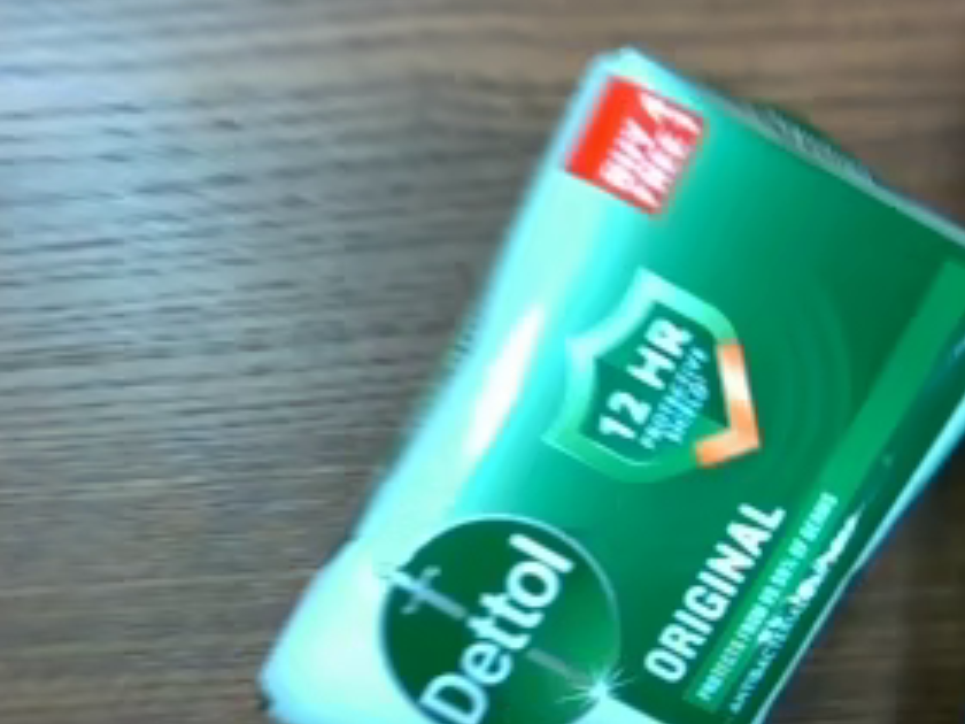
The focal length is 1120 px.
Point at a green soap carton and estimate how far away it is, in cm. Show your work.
Position in the image: (749, 329)
Edge pixels: (448, 372), (841, 587)
Apparent span = sqrt((841 - 448)**2 + (587 - 372)**2) = 448 px
Physical span ~ 5.1 cm
Distance from the camera = focal length * physical span / apparent span = 1120 * 5.1 / 448 = 12.8 cm
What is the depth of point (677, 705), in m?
0.132
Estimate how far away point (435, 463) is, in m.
0.132
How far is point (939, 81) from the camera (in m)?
0.141
